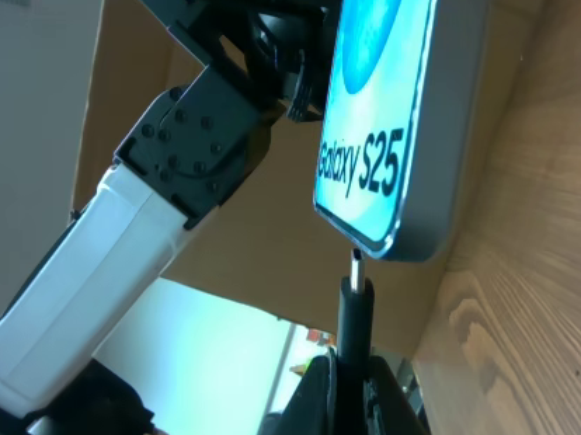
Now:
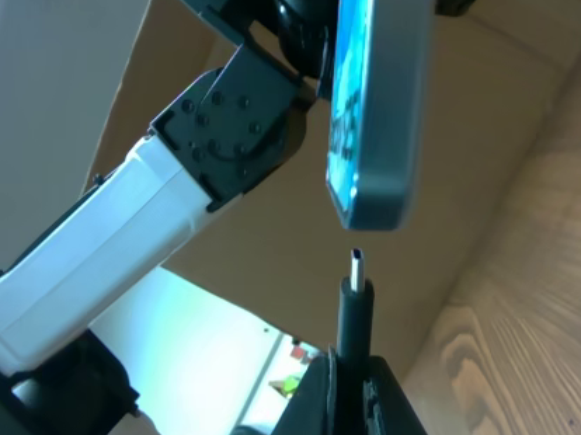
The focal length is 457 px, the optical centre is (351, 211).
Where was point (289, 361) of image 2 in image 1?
[307, 344]
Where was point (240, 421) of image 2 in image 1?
[269, 409]
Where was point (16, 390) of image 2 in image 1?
[31, 430]
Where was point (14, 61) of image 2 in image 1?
out of view
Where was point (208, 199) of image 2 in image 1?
[184, 218]
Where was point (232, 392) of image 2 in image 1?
[256, 383]
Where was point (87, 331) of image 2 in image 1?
[92, 361]
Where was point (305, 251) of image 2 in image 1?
[300, 241]
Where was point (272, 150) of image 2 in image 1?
[234, 162]
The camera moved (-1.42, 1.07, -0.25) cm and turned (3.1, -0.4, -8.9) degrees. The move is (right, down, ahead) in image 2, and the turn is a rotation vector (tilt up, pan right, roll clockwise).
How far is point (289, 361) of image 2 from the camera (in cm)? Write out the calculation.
Match in image 1: (307, 344)
Lens distortion: small
Without the rotation = (307, 344) rotated by (-3.1, 0.4, 8.9) degrees = (287, 363)
Parallax in x = 287 − 289 = -2 px, too small to triangulate
Estimated depth ≈ 250.0 cm
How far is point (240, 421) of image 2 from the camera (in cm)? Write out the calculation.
Match in image 1: (269, 409)
Lens distortion: small
Without the rotation = (269, 409) rotated by (-3.1, 0.4, 8.9) degrees = (238, 423)
Parallax in x = 238 − 240 = -2 px, too small to triangulate
Estimated depth ≈ 269.5 cm
